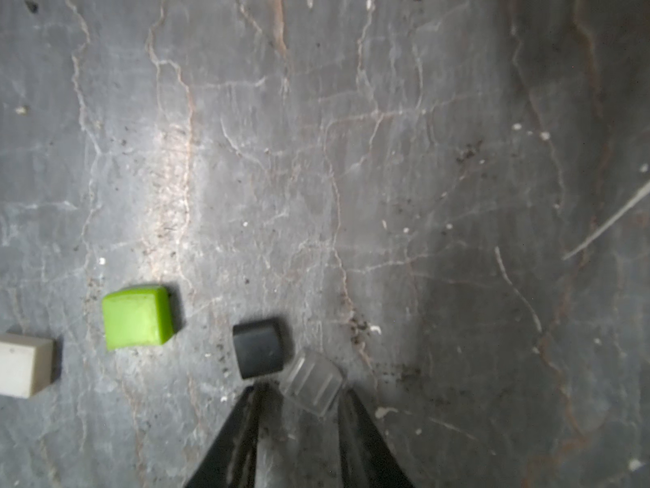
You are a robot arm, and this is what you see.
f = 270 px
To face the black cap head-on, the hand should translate 16 millimetres to the left and 19 millimetres up.
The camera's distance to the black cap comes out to 90 millimetres.
